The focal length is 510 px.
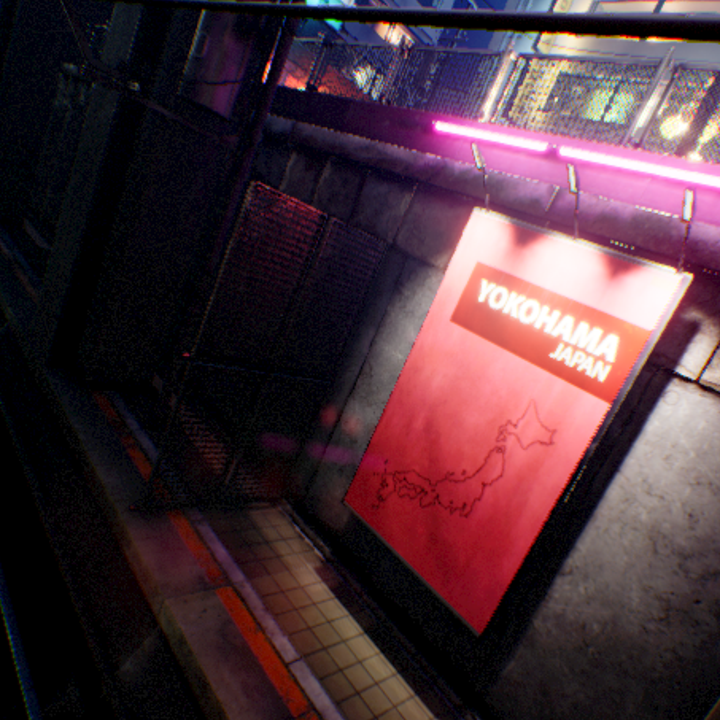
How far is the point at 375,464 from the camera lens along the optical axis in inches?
272

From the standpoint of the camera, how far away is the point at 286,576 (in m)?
7.33

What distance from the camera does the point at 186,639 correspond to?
18.9 ft

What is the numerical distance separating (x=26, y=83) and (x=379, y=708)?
22399 millimetres

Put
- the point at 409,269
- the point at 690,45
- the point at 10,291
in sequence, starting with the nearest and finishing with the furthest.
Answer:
the point at 409,269
the point at 10,291
the point at 690,45

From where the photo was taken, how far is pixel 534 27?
1196 mm

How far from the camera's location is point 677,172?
547 centimetres

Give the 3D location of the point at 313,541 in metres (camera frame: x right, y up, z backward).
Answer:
(-0.74, -3.02, -8.33)

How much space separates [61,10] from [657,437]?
75.3 feet

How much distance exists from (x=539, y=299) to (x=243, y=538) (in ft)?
18.2

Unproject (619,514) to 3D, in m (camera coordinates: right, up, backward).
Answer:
(2.83, -1.68, -5.24)

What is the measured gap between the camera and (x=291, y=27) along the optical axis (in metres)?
8.49

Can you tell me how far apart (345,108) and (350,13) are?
9136 mm

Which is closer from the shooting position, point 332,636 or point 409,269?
point 332,636

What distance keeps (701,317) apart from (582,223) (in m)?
1.69

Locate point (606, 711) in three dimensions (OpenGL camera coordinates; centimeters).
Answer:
(263, -375, -501)

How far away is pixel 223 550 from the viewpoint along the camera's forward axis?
7.36 meters

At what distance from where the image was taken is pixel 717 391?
4799mm

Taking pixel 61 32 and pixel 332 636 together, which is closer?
pixel 332 636

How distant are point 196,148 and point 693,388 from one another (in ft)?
30.0

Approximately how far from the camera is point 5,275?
14962 millimetres

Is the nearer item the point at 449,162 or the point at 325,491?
the point at 449,162

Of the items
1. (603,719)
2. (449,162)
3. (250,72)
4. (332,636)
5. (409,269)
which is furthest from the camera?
(250,72)
